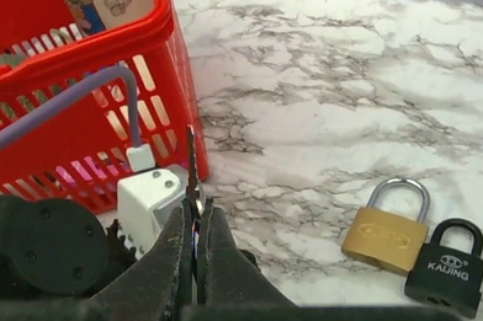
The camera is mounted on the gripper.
> Give me the width of the brass padlock near (383, 239), please.
6.4 cm
> What depth would a depth sensor at the camera report for the black padlock near (446, 276)?
39.8 cm
